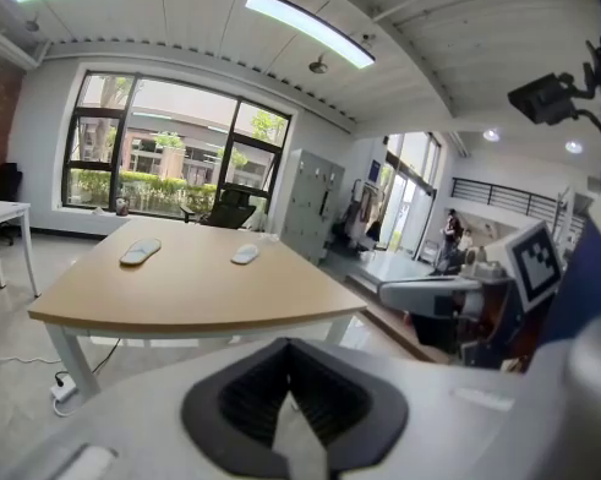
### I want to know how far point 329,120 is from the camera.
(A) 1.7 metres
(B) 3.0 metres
(B)

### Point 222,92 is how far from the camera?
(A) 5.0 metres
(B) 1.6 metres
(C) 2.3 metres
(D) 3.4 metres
(C)

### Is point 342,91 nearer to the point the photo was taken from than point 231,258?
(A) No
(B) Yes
(A)

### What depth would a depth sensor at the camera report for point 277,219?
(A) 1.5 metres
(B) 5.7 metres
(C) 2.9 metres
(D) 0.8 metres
(C)

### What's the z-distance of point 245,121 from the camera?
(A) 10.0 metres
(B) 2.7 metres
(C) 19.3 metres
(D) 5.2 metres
(B)

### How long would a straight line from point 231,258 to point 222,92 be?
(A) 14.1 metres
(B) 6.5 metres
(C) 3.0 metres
(C)

